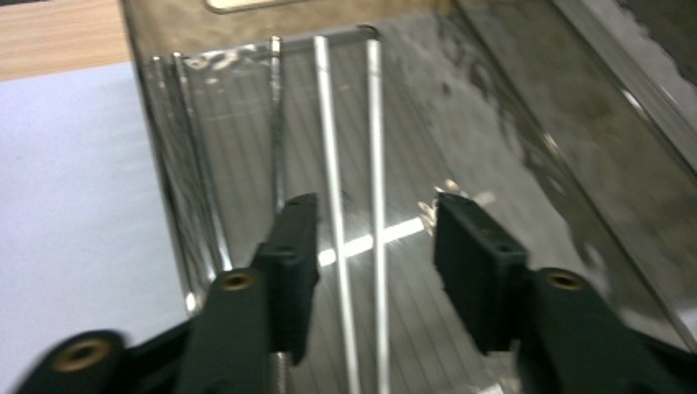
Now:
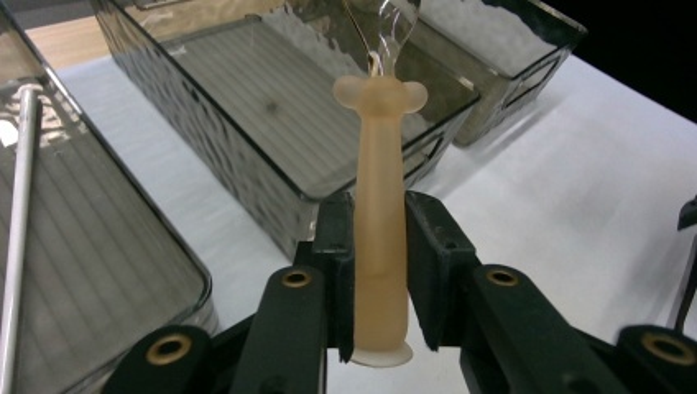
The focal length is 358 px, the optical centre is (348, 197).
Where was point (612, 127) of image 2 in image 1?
out of view
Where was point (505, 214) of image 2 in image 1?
out of view
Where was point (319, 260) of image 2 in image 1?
on the gripper
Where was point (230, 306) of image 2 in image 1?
hidden
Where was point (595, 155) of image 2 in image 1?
out of view
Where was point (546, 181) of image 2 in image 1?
out of view
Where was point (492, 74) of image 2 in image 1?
out of view
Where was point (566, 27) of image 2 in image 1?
out of view
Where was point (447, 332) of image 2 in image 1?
on the gripper
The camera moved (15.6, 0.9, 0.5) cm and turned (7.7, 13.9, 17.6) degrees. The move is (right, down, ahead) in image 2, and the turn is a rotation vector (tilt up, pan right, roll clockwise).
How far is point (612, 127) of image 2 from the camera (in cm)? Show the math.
Match in image 1: out of view, so can't triangulate
Estimated depth ≈ 38.1 cm
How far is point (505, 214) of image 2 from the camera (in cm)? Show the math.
Match in image 1: out of view, so can't triangulate
Estimated depth ≈ 28.3 cm
